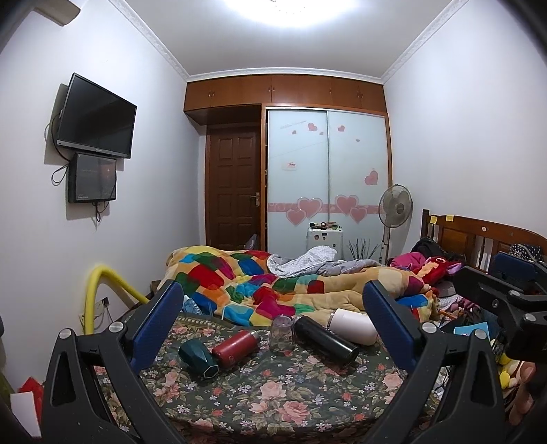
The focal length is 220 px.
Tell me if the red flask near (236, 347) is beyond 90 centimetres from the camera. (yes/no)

No

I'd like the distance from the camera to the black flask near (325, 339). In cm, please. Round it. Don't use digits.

Forty-six centimetres

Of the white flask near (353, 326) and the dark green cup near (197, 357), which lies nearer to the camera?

The dark green cup

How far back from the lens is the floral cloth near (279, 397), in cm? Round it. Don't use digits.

Thirty-four centimetres

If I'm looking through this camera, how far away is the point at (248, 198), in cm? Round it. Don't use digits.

Three hundred four centimetres

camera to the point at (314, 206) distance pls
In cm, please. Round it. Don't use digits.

Two hundred forty-two centimetres

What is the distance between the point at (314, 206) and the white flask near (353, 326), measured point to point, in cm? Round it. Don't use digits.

Two hundred centimetres

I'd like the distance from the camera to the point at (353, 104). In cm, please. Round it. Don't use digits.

Two hundred twenty-one centimetres

